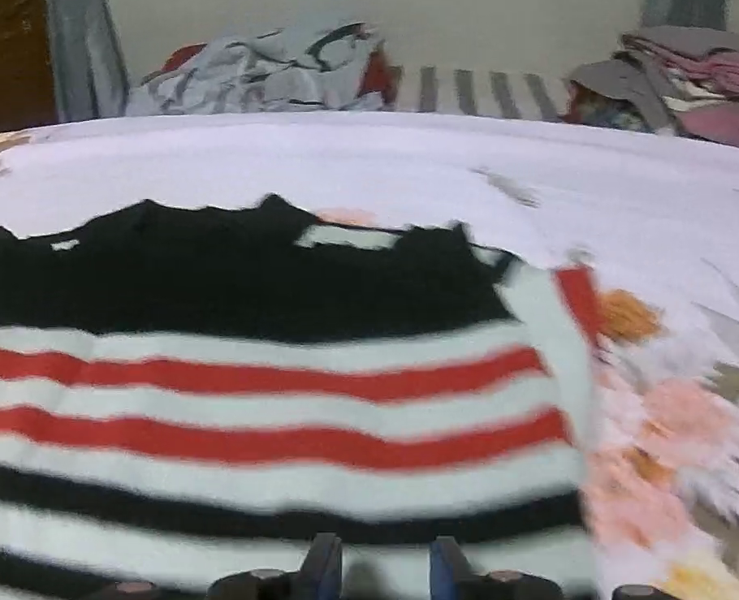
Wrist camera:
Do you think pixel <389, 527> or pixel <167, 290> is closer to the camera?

The nearer one is pixel <389, 527>.

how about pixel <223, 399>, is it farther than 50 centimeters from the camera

nope

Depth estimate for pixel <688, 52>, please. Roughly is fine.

That's 96 centimeters.

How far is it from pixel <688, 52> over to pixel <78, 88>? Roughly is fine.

It comes to 177 centimeters.

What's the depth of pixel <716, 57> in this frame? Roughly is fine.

About 89 centimeters from the camera.

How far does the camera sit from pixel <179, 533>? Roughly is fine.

19 centimeters from the camera.

